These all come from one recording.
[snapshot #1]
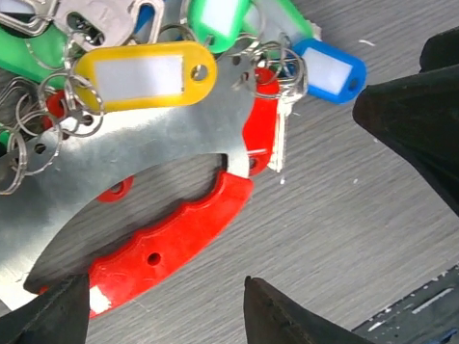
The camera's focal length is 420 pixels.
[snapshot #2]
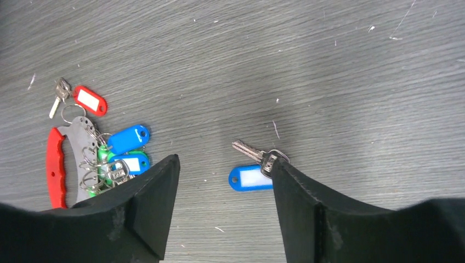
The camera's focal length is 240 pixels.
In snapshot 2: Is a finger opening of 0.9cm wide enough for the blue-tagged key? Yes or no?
No.
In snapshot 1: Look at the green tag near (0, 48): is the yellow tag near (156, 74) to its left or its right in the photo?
Right.
